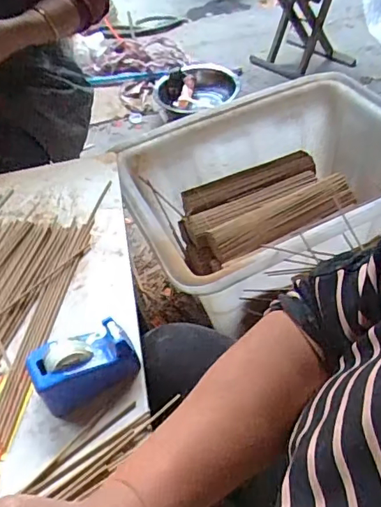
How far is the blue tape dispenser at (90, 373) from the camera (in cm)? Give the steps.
Opposite edges: (35, 391), (128, 336)
Real size ≈ 11.0 cm
Size in pixels = √((128 - 35)² + (391 - 336)²) = 108 px
Focal length ≈ 510 px
Depth = focal length × real size / size in pixels = 510 × 11.0 / 108 = 51.9 cm
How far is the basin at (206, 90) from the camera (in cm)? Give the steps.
Opposite edges: (154, 99), (237, 75)
Real size ≈ 28.8 cm
Size in pixels = √((237 - 154)² + (99 - 75)²) = 86 px
Depth = focal length × real size / size in pixels = 510 × 28.8 / 86 = 170.8 cm
